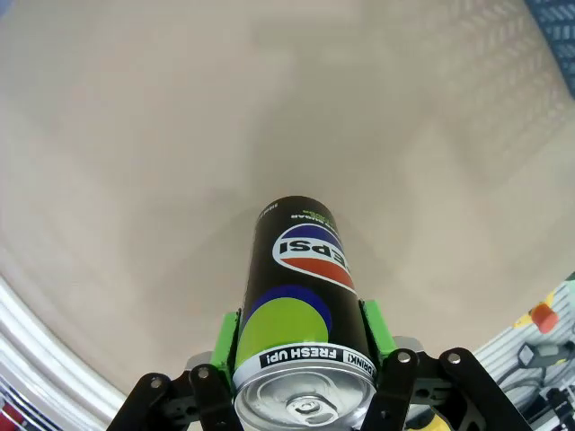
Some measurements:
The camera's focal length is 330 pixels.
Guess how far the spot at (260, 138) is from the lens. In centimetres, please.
22.2

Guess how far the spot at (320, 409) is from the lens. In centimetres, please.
9.8

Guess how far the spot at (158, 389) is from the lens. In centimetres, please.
8.9

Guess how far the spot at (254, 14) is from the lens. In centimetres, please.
18.9

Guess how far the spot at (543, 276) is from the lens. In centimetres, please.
26.9

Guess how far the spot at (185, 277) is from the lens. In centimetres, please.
26.5

